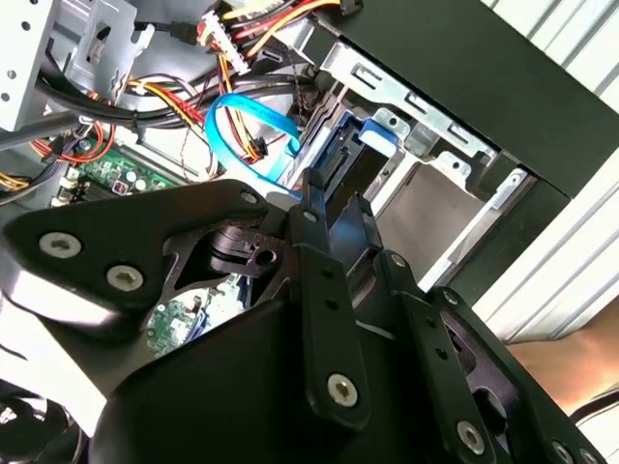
I'm trying to tell which is farther from the camera, the spot at pixel column 464, row 288 or the spot at pixel column 515, row 439.
The spot at pixel column 464, row 288 is the more distant one.
From the spot at pixel column 332, row 54, how far is the spot at pixel column 515, row 439 (centimetres)? Roughly is fine.
It's about 14 centimeters.
Tell me how far into the scene the spot at pixel column 438, row 47 sits, measured from the camera. Give it in centimetres. Roughly is fine.
The depth is 14 centimeters.
How far back from the lens is the spot at pixel column 402, row 109 (centimetres)? Roughly is fine.
15 centimeters.
Along the viewing direction, how far away is the spot at pixel column 262, row 91 (centimetres)? Roughly is fine.
The camera is 24 centimeters from the spot at pixel column 262, row 91.
